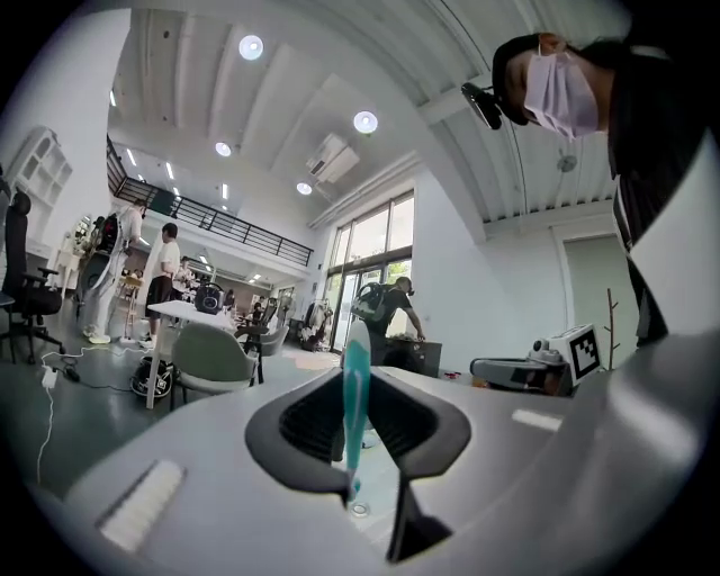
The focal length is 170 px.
What's the range from the camera to the spot at pixel (461, 230)?
Roughly 8.5 feet from the viewpoint.
What depth would a depth sensor at the camera report for the spot at pixel (332, 303)?
About 17.7 feet.
Could you work out the distance between the spot at pixel (435, 321) and the spot at pixel (205, 295)?
Around 9.9 feet.
I want to know how far the spot at pixel (236, 356) is from the camera.
That's 2.2 feet.
Along the viewing direction, how far away is the spot at pixel (205, 295)?
Approximately 4.2 feet.
